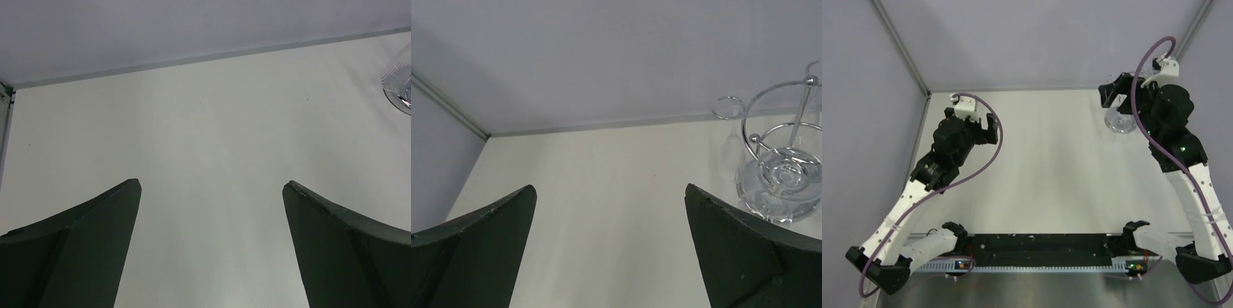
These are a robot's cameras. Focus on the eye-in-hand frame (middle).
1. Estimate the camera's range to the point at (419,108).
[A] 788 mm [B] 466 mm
[A]
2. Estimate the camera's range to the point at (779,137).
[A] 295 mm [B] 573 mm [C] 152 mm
[B]
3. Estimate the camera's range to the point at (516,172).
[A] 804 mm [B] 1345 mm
[A]
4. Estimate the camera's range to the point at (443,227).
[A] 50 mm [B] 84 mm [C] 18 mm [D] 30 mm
[B]
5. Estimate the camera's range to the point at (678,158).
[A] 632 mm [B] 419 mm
[A]
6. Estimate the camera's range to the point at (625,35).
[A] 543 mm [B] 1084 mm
[A]
